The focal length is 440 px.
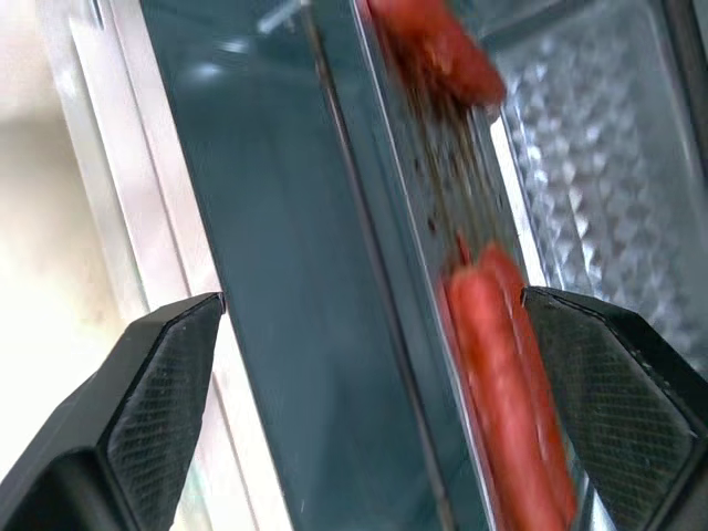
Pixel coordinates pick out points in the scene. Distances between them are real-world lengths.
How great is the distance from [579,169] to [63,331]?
0.848ft

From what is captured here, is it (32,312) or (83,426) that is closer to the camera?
(83,426)

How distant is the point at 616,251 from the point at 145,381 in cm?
25.5

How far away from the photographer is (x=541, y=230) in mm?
261

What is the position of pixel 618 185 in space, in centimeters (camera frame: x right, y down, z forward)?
(14.7, -4.4, 23.7)

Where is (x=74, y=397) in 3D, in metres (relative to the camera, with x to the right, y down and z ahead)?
(-0.039, 0.019, 0.061)

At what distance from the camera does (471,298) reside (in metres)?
0.127

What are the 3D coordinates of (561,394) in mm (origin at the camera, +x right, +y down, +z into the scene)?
(42, 26, 86)

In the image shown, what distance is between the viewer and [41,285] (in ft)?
0.460

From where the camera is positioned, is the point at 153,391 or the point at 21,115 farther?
the point at 21,115

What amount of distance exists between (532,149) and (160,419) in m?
0.248

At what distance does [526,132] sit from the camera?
0.254 meters

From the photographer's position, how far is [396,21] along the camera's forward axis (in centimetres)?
13.3

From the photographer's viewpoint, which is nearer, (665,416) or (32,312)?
(665,416)

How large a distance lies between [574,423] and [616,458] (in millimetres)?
12

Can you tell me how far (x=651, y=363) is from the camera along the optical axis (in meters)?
0.064

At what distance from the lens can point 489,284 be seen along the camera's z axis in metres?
0.128

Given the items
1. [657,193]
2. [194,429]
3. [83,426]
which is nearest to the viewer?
[83,426]

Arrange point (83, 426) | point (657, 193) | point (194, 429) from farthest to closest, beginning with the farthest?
1. point (657, 193)
2. point (194, 429)
3. point (83, 426)

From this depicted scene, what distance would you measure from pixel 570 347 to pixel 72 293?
149 mm

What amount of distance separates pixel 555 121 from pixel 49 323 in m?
0.259

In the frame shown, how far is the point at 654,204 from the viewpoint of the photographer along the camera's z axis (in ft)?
0.748

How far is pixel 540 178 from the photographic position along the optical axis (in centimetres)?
25.6
